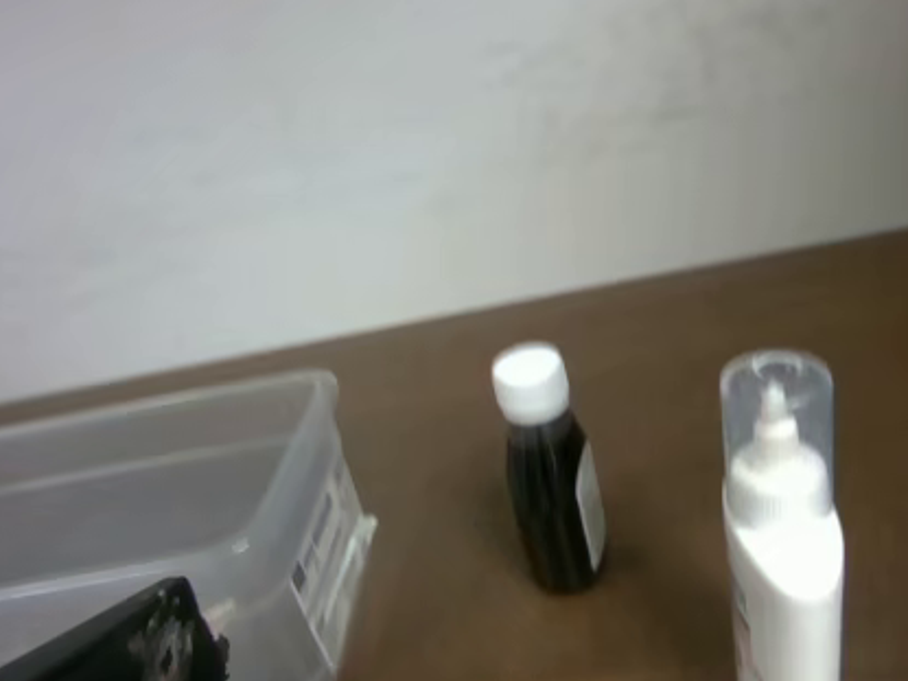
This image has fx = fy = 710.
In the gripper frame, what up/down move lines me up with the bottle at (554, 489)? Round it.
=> down 10 centimeters
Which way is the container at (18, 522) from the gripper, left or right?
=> left
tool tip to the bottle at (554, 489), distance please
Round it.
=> 21 centimeters
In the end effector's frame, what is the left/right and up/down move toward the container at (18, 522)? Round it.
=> left 30 centimeters, down 18 centimeters
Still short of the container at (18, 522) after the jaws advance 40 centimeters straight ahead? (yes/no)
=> no
